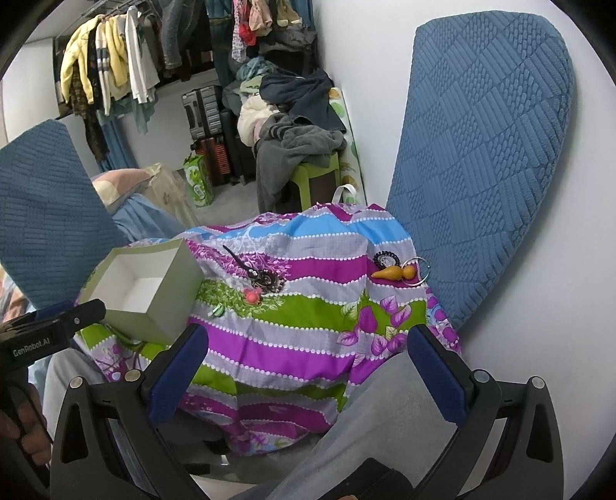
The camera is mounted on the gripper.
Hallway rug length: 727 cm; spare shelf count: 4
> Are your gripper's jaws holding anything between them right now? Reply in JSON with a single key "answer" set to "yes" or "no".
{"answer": "no"}
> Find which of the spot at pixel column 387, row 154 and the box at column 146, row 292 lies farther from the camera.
The spot at pixel column 387, row 154.
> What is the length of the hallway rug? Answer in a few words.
727 cm
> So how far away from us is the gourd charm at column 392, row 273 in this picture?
16.8 inches.
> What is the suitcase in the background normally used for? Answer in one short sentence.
It is used for carrying clothes and belongings when travelling.
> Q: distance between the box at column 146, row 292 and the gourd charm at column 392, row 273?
21.7 inches.
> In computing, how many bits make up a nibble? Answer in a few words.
Four bits
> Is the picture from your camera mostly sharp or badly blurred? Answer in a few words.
Mostly sharp
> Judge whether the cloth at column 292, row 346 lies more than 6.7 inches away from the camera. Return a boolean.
True
